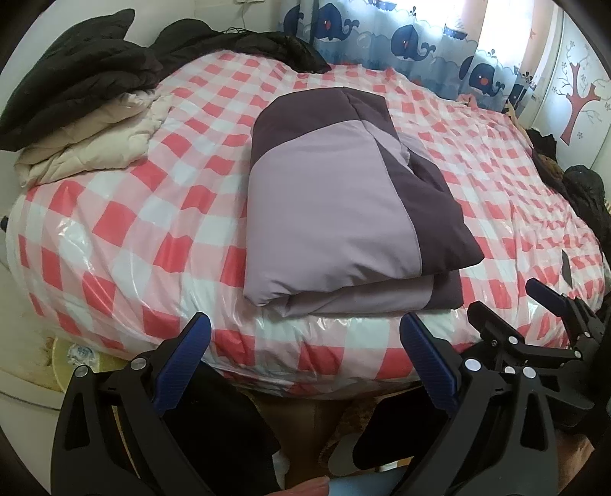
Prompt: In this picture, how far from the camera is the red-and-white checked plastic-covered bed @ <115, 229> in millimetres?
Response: 237 mm

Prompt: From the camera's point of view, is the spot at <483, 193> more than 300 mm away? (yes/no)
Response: Yes

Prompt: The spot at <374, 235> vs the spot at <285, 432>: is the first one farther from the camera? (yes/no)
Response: No

